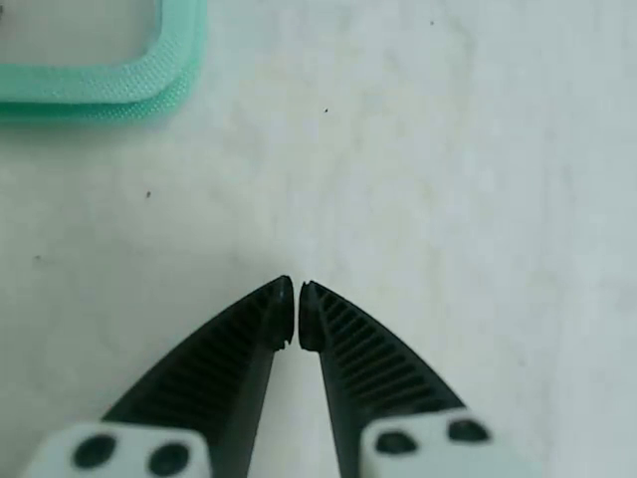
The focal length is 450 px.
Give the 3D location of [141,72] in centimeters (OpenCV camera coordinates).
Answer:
(-6.2, -5.5, 14.9)

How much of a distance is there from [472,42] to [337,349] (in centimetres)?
12.6

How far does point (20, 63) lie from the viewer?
157mm

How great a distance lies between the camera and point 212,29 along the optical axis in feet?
0.54

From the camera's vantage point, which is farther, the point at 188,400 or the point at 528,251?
the point at 528,251

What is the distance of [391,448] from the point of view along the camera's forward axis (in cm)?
7.8

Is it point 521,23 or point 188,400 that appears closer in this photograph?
point 188,400

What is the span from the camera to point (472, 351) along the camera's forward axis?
0.16 metres

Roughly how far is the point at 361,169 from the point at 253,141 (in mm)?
40

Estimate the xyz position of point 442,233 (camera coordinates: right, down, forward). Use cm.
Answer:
(4.1, -0.2, 16.1)

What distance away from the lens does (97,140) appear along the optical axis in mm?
155

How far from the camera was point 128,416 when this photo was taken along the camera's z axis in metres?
0.08

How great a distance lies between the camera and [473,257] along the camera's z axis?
161 mm

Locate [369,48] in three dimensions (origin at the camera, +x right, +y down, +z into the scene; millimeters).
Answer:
(15, -69, 163)

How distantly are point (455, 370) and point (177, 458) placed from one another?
111mm

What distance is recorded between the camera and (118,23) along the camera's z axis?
15.9 cm

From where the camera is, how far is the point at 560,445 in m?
0.16

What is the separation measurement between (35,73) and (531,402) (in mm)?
202

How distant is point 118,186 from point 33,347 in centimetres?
6.1

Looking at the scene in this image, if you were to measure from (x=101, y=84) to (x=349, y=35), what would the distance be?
87mm

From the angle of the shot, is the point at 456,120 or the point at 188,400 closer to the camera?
the point at 188,400
